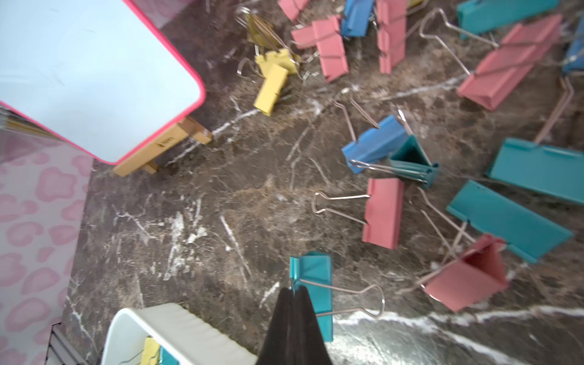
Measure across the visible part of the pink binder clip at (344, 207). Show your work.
Actual size ≈ 8.2 cm
Edge pixels: (311, 204), (401, 214)
Apparent size = sqrt((401 - 311)^2 + (214 - 204)^2) = 91 px
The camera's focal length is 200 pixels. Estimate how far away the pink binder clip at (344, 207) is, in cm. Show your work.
Distance = focal length * actual size / apparent size = 200 * 8.2 / 91 = 18.0 cm
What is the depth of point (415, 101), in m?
0.178
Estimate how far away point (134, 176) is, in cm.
44.1
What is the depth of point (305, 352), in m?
0.061
